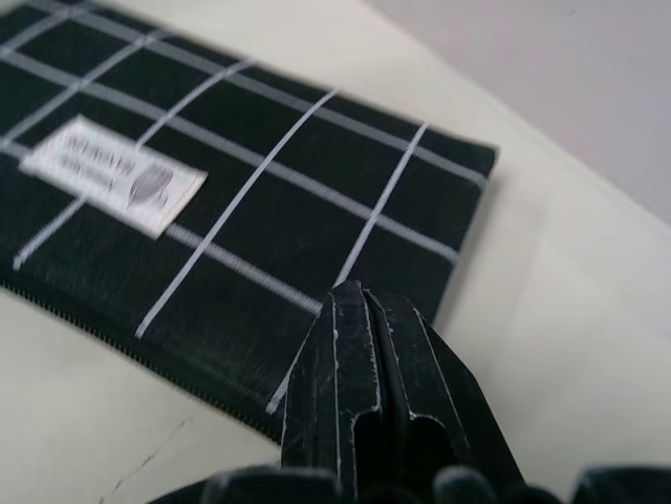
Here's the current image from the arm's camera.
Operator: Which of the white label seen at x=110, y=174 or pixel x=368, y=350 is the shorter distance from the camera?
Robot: pixel x=368, y=350
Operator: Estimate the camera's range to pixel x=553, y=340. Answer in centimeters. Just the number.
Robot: 14.6
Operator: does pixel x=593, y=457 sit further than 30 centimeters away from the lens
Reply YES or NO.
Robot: NO
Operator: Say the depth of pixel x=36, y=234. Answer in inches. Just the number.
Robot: 4.9
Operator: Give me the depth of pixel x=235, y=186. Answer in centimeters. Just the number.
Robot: 14.4
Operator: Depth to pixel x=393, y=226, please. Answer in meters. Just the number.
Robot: 0.145
